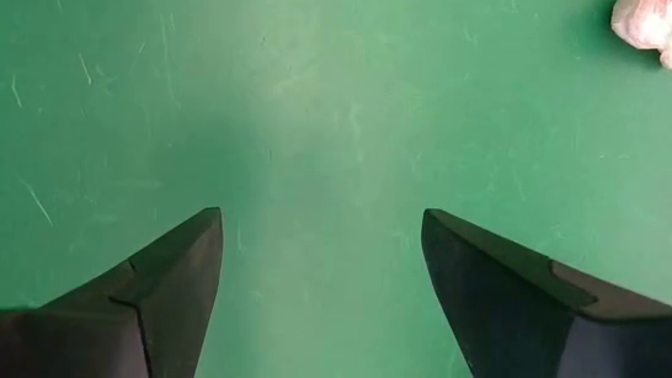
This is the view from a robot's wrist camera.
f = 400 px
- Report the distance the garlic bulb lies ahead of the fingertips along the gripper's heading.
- 0.14 meters
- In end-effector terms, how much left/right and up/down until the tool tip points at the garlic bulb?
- 0.19 meters to the right and 0.05 meters up
